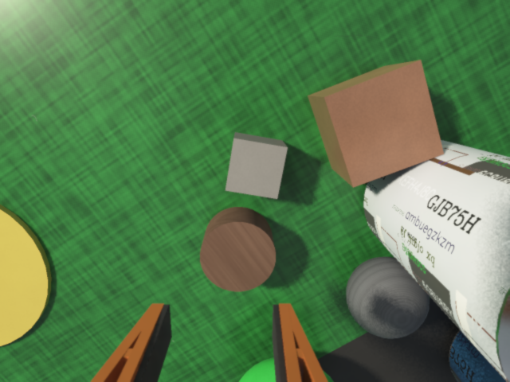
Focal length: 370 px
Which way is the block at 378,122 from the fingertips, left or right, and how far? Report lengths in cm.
right: 6.3
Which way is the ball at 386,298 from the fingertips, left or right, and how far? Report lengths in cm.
right: 7.6
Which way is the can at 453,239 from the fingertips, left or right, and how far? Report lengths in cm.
right: 7.6
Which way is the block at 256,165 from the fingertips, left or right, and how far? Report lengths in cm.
right: 1.2
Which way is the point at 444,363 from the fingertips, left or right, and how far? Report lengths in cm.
right: 13.4
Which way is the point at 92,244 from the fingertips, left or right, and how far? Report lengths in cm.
left: 8.2
